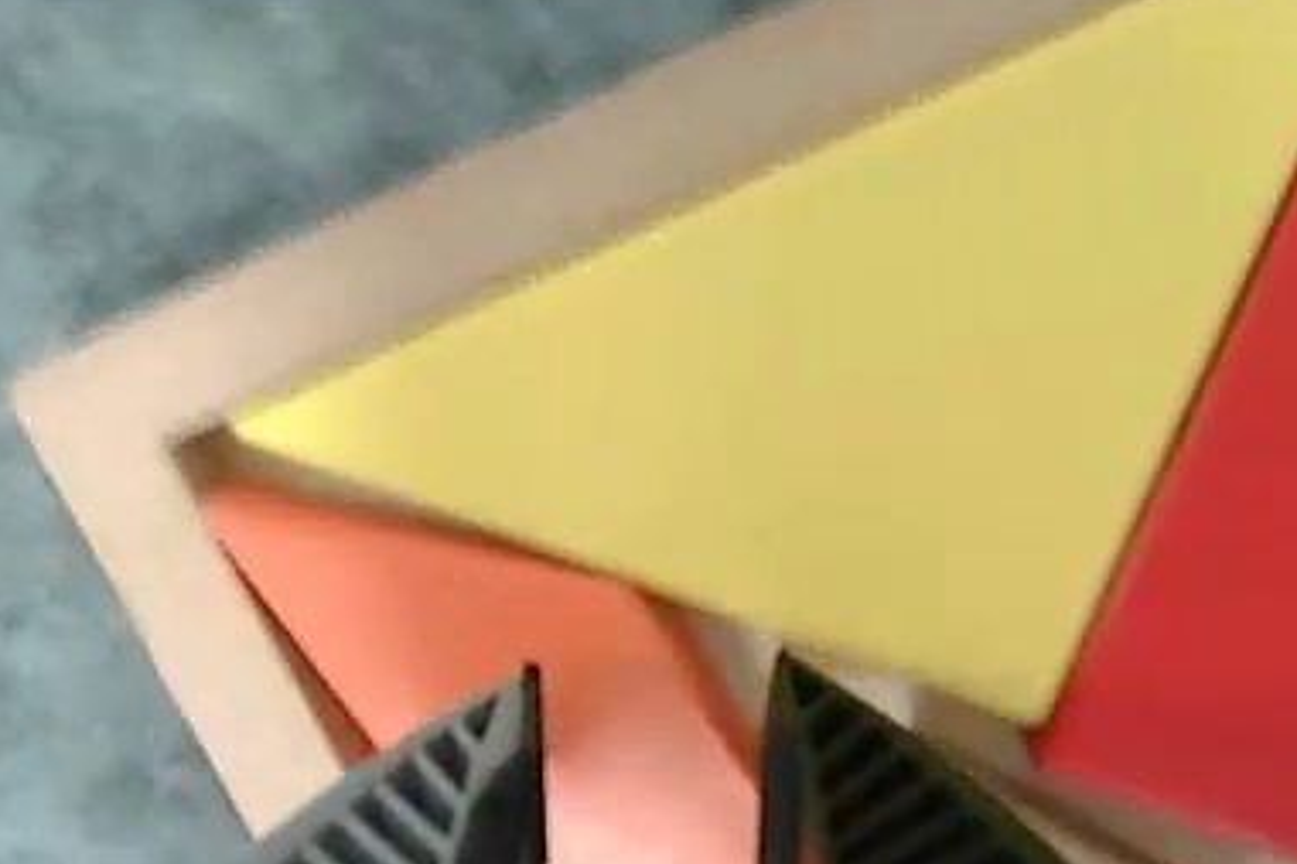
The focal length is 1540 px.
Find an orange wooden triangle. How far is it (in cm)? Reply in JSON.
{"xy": [411, 616], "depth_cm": 12.5}
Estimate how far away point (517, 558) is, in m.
0.12
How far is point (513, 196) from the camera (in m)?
0.12
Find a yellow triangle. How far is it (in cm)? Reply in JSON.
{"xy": [858, 404], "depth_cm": 11.9}
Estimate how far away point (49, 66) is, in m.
0.12
